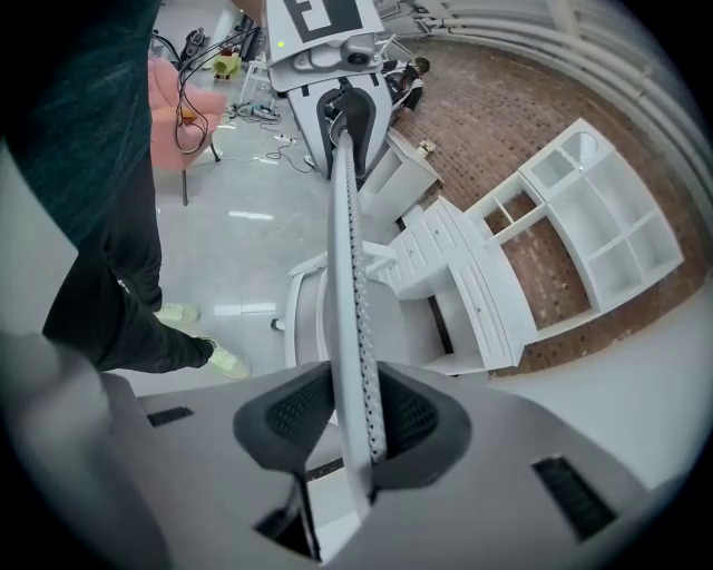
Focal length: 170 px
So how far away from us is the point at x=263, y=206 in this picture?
107.8 centimetres
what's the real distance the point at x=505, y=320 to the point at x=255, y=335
124.6 centimetres
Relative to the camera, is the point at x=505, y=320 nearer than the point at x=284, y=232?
yes
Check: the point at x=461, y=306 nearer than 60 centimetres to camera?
no
